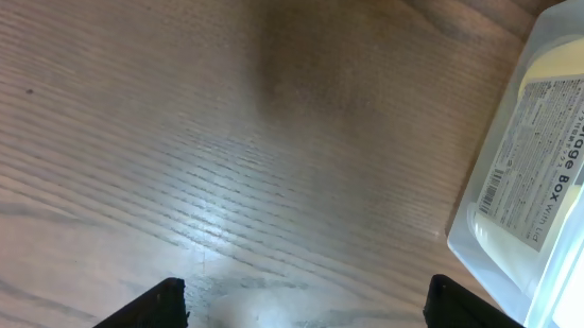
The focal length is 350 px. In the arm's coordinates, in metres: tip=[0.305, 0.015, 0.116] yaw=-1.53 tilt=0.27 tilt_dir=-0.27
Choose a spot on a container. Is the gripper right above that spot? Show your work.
Container: pixel (543, 237)
Going straight down, the gripper lands at: (281, 187)
Gap right in the image ≈ 0.109 m
Gap up in the image ≈ -0.002 m
Image right, in the arm's axes = (cos(yaw), sin(yaw)) = (cos(-1.53), sin(-1.53)) = (0.041, -0.999)
Image up, in the arm's axes = (-sin(yaw), cos(yaw)) = (0.999, 0.041)
Move = gap right · image right + gap up · image up = 0.109 · (0.041, -0.999) + (-0.002) · (0.999, 0.041) = (0.002, -0.109) m
Target = tip + move = (0.305, 0.015) + (0.002, -0.109) = (0.307, -0.094) m
Distance to move = √(0.002² + (-0.109)²) = 0.109 m
Lined up (within 0.02 m)? 0.109 ≥ 0.02, so no
